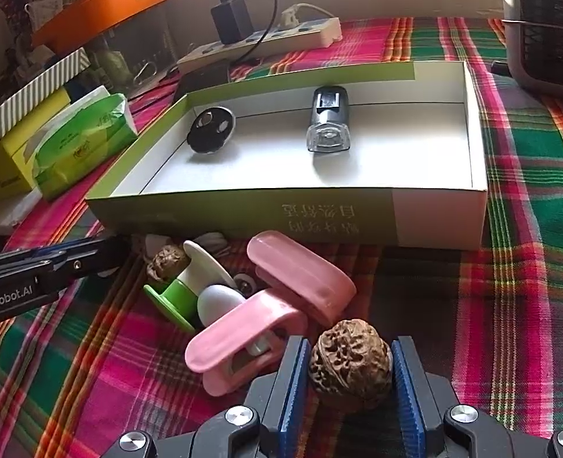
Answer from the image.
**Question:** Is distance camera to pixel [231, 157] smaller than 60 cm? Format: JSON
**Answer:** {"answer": true}

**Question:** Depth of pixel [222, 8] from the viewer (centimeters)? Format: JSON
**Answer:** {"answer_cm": 45}

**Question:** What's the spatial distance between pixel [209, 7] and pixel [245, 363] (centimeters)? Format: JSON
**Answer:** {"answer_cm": 67}

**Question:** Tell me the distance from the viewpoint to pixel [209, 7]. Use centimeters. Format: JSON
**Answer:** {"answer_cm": 59}

